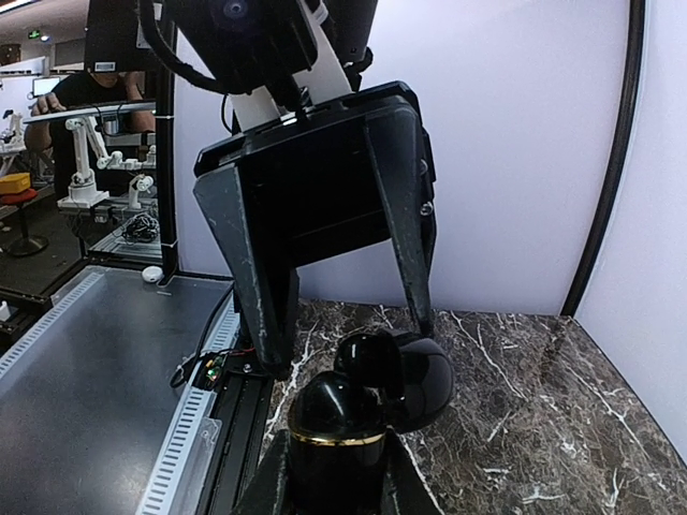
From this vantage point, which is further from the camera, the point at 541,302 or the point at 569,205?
the point at 541,302

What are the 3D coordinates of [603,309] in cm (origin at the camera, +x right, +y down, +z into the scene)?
(65.6, 12.4, 72.2)

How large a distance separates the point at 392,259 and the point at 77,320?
0.67 m

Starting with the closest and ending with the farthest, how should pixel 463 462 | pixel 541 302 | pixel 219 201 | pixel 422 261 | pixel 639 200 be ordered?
pixel 422 261 < pixel 219 201 < pixel 463 462 < pixel 639 200 < pixel 541 302

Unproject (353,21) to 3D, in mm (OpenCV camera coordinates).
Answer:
(11, -128, 171)

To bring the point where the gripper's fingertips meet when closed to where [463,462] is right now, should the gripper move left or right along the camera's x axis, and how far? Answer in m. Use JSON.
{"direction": "right", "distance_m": 0.176}

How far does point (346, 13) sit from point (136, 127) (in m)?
0.81

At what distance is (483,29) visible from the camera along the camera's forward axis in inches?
23.54

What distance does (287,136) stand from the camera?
0.14m

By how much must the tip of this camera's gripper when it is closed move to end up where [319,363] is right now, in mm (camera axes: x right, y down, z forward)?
(-24, 124, 508)

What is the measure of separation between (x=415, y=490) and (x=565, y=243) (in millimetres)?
926

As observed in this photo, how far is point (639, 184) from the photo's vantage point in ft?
2.04

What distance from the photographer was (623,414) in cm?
48.8

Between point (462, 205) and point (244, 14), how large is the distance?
2.418 ft

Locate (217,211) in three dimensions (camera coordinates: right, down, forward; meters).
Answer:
(-0.042, -0.017, 0.128)

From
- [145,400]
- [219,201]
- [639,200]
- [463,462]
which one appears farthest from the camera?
[639,200]

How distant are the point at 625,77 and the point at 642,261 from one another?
435 mm

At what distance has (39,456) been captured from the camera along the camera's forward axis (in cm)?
32.7

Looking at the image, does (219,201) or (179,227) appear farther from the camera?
(179,227)

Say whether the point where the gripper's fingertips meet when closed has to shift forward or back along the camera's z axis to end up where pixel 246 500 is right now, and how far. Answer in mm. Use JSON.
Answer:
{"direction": "back", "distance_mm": 33}

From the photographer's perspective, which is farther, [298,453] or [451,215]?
[451,215]

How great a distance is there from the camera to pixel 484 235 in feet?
2.58

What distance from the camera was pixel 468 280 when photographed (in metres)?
0.83

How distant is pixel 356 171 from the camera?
5.93 inches

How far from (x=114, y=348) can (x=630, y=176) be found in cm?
113.8

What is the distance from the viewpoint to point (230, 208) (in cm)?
12.7

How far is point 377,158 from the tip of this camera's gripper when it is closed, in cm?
9.1
